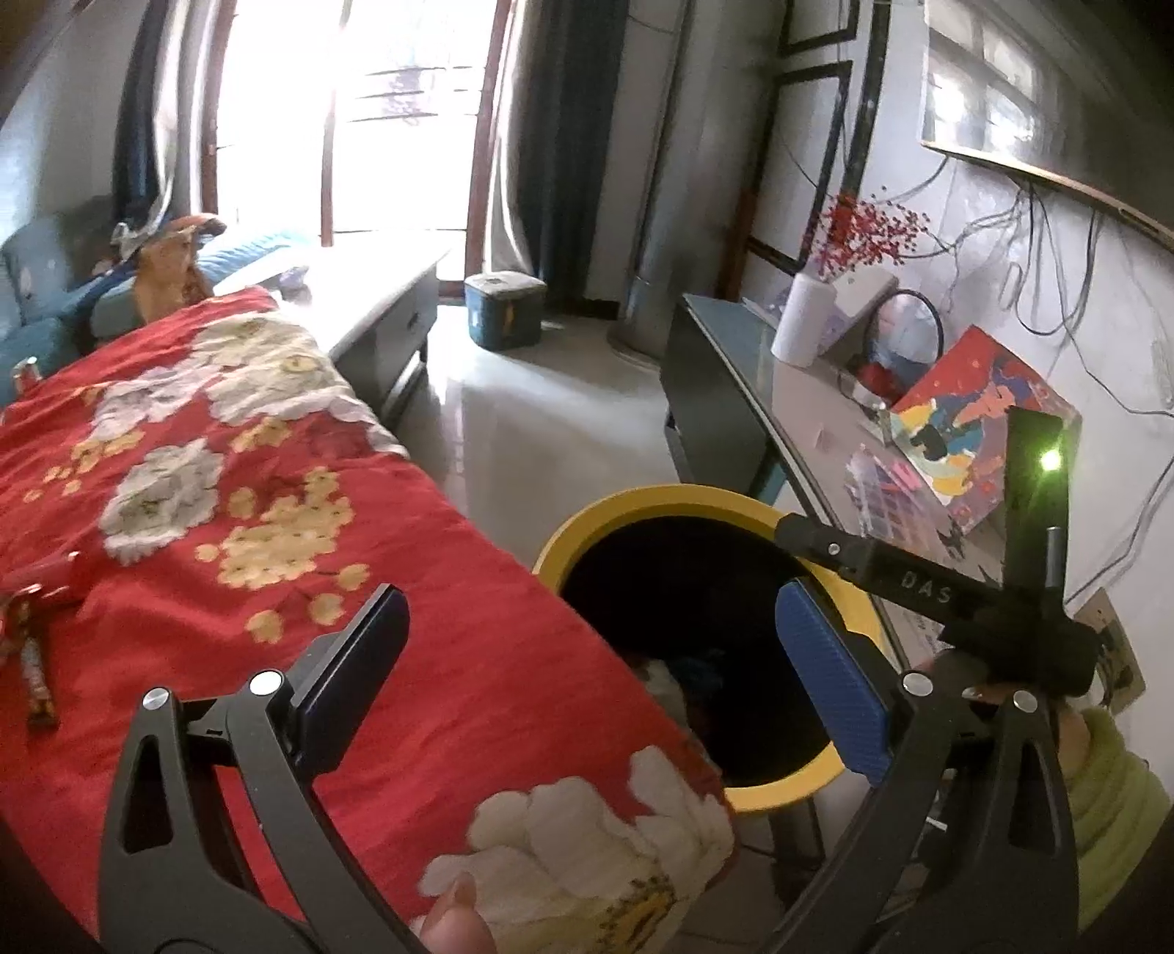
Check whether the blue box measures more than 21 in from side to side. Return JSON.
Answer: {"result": false}
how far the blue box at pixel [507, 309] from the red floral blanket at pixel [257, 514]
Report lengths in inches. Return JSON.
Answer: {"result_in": 59.2}
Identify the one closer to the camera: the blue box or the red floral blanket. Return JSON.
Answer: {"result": "red floral blanket"}
